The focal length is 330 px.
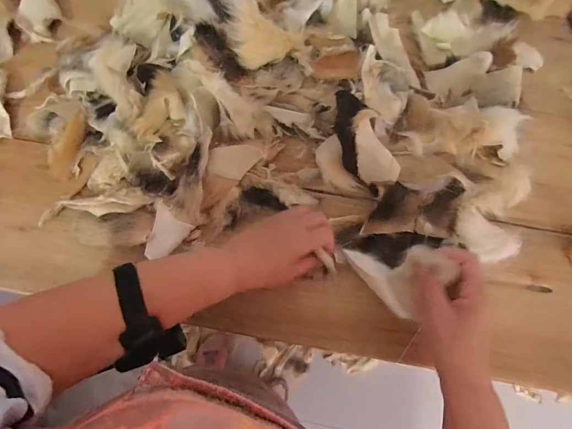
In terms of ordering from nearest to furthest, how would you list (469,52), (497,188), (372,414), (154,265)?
(154,265) → (497,188) → (469,52) → (372,414)

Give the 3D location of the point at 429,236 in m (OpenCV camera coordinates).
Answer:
(0.190, 0.029, 0.444)

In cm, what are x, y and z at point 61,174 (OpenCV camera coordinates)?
(-31.3, -5.6, 46.5)

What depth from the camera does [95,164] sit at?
1.528 feet

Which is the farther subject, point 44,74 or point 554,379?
point 44,74

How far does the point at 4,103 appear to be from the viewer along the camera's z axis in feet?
1.598

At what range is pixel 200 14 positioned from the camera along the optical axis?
450 millimetres

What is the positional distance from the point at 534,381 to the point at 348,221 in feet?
0.961

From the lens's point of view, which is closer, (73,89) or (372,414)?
(73,89)

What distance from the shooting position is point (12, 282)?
42.6 cm

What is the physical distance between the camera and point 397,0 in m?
0.604

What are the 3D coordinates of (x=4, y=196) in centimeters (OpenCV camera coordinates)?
(-38.9, -2.5, 46.0)

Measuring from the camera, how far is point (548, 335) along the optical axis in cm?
42.3

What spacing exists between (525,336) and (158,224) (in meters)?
0.483

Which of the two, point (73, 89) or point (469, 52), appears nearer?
point (73, 89)

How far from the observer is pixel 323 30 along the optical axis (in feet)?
1.715

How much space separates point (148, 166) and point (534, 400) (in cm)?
140.4

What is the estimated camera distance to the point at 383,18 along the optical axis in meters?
0.540

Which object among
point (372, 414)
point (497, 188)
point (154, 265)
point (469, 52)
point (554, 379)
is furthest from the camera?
point (372, 414)

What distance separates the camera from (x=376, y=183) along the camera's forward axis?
459 millimetres

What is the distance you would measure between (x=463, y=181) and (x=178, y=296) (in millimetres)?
389

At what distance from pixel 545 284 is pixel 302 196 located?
342mm

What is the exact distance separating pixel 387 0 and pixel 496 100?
268 mm
